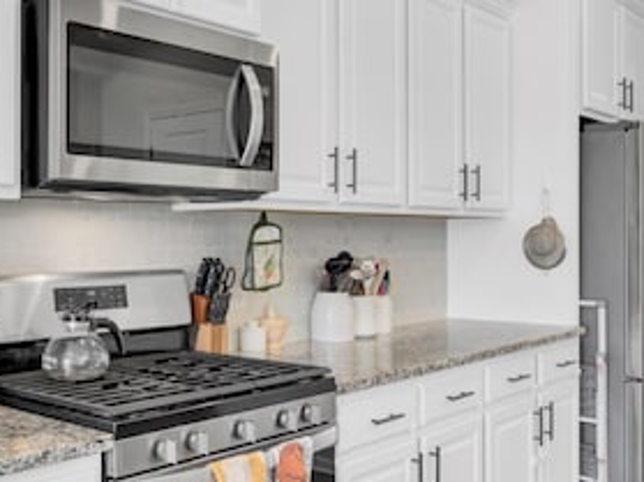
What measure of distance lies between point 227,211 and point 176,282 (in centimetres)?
35

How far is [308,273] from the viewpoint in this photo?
10.9ft

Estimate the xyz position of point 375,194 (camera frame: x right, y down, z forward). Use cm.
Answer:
(18, -16, 308)

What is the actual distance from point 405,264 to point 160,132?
194 centimetres

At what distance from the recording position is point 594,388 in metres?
3.91

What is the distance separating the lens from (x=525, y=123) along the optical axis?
13.0 feet

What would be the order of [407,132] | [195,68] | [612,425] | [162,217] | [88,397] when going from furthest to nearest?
[612,425]
[407,132]
[162,217]
[195,68]
[88,397]

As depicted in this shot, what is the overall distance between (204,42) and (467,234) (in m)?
2.19

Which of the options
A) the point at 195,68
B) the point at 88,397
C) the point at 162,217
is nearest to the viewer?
the point at 88,397

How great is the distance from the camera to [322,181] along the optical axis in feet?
9.28

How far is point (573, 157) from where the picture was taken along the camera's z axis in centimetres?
385

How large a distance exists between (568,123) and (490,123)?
0.33m

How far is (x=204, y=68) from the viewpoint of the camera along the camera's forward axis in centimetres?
226

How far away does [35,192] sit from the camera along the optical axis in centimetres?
198

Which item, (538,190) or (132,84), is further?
(538,190)

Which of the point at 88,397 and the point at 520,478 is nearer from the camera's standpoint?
the point at 88,397

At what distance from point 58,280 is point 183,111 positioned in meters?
0.56

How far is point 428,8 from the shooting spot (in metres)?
3.40

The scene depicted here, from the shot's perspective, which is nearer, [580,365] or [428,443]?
[428,443]

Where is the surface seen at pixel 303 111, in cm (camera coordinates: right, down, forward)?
(-6, -40, 276)

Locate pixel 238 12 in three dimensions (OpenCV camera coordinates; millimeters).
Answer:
(-228, -614, 2375)

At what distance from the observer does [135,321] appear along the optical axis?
2.49 m

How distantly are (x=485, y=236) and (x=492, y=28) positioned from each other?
0.91 metres
